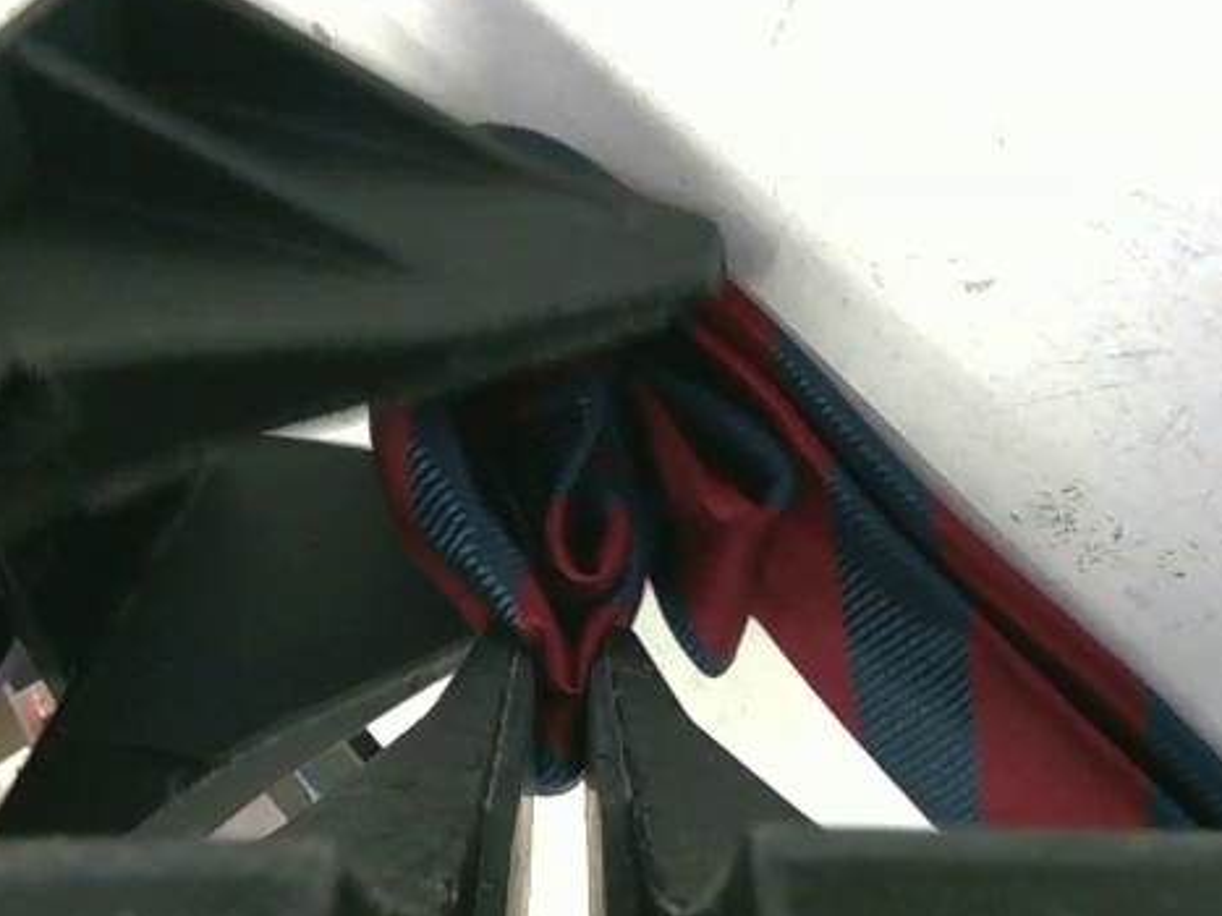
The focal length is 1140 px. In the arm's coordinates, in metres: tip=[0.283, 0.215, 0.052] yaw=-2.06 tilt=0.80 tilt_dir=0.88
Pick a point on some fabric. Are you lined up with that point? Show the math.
Fabric: at (679, 464)
Where the gripper would land if it went straight down: (669, 566)
Offset right in the picture ≈ -0.002 m
Offset up in the picture ≈ 0.016 m
Picture right, in the arm's axes = (cos(yaw), sin(yaw)) = (cos(-2.06), sin(-2.06)) = (-0.470, -0.883)
Picture up, in the arm's axes = (-sin(yaw), cos(yaw)) = (0.883, -0.470)
Move = offset right × picture right + offset up × picture up = -0.002 × (-0.470, -0.883) + 0.016 × (0.883, -0.470) = (0.015, -0.006) m
New position = tip + move = (0.283, 0.215) + (0.015, -0.006) = (0.298, 0.209) m
Length of the move = √(0.015² + (-0.006)²) = 0.016 m
Lined up (within 0.02 m)? 0.016 < 0.02, so yes
